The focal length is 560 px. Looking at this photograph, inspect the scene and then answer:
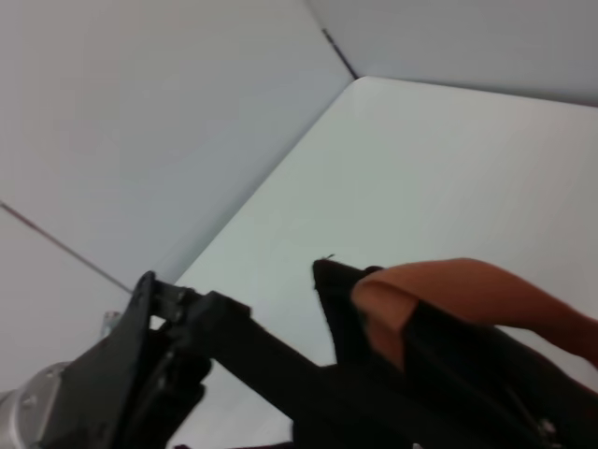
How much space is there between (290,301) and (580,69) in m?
0.324

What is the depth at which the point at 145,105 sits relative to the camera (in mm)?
619

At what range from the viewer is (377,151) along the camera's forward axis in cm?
61.6

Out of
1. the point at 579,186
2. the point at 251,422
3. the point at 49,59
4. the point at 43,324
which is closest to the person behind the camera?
the point at 579,186

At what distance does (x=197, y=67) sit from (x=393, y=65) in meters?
0.224

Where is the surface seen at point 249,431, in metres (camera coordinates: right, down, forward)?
(-0.048, 0.176, 0.488)

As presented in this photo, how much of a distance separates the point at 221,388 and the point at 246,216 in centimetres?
22.6

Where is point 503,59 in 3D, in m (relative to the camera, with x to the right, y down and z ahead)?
(0.179, -0.150, 0.516)

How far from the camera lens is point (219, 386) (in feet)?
1.779

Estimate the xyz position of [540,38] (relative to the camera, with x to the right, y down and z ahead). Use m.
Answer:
(0.191, -0.151, 0.462)

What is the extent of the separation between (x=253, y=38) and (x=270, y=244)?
239 millimetres

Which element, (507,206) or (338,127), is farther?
(338,127)

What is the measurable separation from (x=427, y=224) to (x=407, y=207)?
3.4cm

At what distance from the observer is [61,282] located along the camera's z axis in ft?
2.095

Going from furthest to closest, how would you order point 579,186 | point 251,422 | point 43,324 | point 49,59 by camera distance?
point 43,324, point 49,59, point 251,422, point 579,186

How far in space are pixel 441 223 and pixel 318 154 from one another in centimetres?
22.6

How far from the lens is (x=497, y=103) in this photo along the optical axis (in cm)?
54.7

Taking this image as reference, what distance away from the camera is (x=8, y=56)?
538 mm

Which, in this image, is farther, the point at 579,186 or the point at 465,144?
the point at 465,144

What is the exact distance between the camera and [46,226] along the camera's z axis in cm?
61.1

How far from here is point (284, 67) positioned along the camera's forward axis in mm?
687

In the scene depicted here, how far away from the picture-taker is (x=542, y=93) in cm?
51.9

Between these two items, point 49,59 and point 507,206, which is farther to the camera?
point 49,59
